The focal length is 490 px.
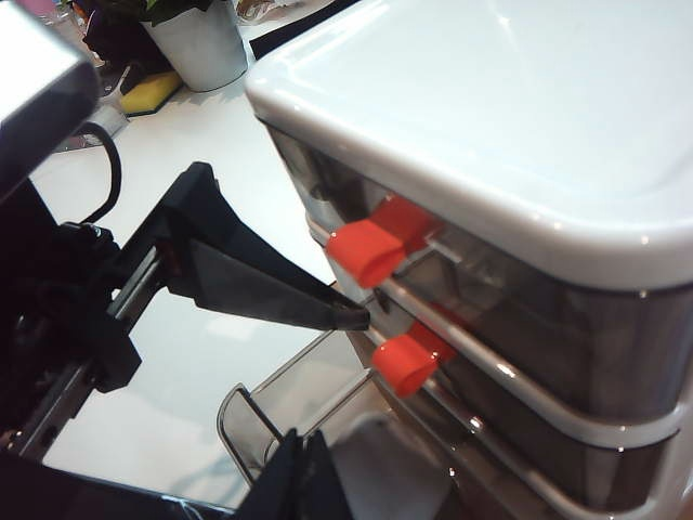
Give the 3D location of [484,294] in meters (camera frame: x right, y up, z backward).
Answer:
(0.028, -0.008, -0.105)

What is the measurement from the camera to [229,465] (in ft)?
1.12

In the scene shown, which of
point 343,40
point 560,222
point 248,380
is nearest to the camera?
point 560,222

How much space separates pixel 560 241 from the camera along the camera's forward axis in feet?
0.24

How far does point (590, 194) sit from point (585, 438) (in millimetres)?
57

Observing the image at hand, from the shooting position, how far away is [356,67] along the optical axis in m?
0.13

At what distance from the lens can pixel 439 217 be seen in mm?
100

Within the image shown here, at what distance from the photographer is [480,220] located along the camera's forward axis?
0.09m

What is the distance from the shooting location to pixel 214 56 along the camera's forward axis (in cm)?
82.9

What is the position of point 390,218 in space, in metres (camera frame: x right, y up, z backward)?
(0.009, 0.010, -0.118)

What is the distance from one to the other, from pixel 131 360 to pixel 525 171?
0.543 ft

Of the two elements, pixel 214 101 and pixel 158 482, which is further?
pixel 214 101

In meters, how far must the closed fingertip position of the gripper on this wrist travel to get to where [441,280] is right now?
0.05

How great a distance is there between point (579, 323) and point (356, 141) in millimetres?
59

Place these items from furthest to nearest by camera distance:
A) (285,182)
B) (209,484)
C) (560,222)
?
1. (285,182)
2. (209,484)
3. (560,222)

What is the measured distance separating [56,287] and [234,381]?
0.24m

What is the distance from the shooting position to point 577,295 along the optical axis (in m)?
0.08

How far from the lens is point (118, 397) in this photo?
418 millimetres

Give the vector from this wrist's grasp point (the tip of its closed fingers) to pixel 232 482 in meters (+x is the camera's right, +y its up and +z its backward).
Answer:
(-0.072, -0.114, -0.237)

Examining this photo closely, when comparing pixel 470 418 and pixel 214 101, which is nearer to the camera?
pixel 470 418

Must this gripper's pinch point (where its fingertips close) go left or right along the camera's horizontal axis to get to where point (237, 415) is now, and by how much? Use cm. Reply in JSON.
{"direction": "left", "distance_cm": 3.8}

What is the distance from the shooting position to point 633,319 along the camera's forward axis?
0.257 ft

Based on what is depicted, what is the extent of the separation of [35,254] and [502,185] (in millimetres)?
159

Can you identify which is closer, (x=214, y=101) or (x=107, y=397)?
(x=107, y=397)

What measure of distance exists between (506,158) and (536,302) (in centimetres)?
2.7

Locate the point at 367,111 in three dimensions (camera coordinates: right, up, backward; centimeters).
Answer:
(0.3, 3.4, -11.5)

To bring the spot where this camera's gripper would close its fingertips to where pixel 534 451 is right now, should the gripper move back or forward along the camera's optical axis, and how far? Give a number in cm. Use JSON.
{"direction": "forward", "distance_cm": 4.0}
